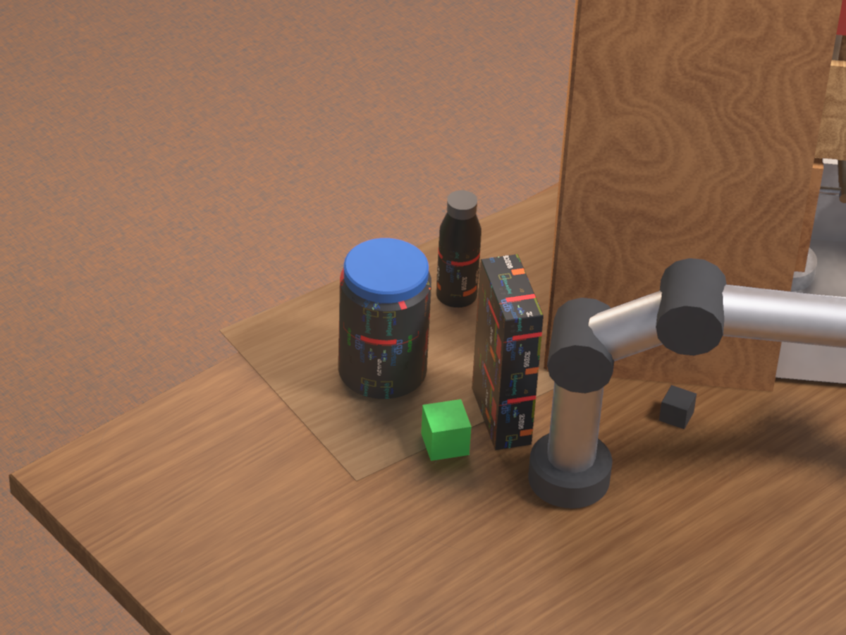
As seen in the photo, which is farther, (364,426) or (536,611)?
(364,426)

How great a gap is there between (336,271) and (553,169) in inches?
16.76

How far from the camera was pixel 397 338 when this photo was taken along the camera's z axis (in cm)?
248.1

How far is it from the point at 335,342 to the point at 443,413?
6.91 inches

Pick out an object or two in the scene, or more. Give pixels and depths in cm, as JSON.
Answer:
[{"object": "block", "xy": [445, 430], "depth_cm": 245.9}, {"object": "cube", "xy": [677, 407], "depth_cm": 251.2}]

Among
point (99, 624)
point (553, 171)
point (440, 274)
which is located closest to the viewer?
point (440, 274)

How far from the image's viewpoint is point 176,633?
231.4 cm

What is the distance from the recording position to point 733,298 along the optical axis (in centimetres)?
229.8

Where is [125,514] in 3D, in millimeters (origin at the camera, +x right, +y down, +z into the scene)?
(-277, 183, 2417)

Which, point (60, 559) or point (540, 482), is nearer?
point (540, 482)

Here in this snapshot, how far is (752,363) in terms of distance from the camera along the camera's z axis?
254.7cm

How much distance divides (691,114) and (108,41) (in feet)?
7.05

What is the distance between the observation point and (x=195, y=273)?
3918mm

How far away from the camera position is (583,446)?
94.84 inches

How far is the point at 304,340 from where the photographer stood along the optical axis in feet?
8.53

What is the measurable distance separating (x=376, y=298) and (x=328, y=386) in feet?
0.47

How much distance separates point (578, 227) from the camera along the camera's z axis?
245.0 centimetres

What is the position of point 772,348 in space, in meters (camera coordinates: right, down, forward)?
(0.340, 0.030, 2.531)
